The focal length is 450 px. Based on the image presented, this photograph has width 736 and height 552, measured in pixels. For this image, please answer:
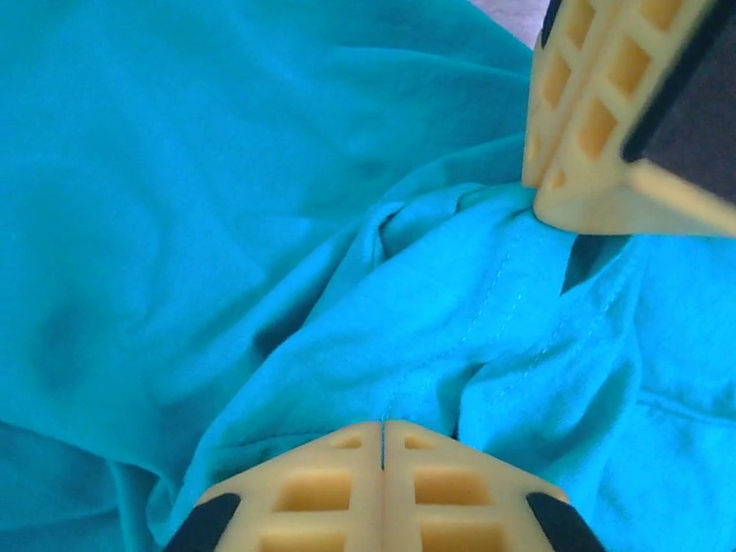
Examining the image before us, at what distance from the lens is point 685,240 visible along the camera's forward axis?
0.141 meters

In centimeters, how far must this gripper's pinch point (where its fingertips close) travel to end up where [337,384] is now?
1.7

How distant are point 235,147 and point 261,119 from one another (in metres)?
0.012

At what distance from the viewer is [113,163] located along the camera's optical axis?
12.6 cm

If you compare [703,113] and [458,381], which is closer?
[703,113]

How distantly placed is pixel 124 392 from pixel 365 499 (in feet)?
0.275

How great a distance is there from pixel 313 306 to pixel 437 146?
0.218ft

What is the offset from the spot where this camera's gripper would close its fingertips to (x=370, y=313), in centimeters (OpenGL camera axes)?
(-0.2, 2.7, -0.8)

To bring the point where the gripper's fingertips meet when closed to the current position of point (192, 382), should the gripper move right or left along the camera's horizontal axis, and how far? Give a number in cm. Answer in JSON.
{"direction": "left", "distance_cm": 4.7}

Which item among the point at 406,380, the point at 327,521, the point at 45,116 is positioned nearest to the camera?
the point at 327,521

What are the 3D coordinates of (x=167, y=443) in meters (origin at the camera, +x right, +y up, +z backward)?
(-0.051, -0.041, -0.111)

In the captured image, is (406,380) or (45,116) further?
(45,116)

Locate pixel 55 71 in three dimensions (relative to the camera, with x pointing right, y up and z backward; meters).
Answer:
(-0.092, 0.059, -0.128)

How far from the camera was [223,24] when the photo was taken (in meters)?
0.138

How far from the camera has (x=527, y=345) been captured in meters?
0.106

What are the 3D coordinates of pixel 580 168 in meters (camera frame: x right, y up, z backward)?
(0.039, 0.020, -0.084)

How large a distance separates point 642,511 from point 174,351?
13.9 centimetres

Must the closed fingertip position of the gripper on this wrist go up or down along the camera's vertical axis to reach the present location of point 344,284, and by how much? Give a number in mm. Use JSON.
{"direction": "up", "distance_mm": 33}

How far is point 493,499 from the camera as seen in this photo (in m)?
0.061

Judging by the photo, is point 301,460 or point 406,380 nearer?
point 301,460

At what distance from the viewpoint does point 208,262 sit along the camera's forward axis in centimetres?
12.5

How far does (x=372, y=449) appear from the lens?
0.249 ft

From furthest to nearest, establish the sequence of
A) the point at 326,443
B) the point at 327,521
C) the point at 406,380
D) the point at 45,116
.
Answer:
the point at 45,116 → the point at 406,380 → the point at 326,443 → the point at 327,521

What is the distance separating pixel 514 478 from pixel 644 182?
0.161 ft

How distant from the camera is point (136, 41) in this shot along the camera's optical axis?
0.133 meters

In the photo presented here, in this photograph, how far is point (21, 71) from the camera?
0.127m
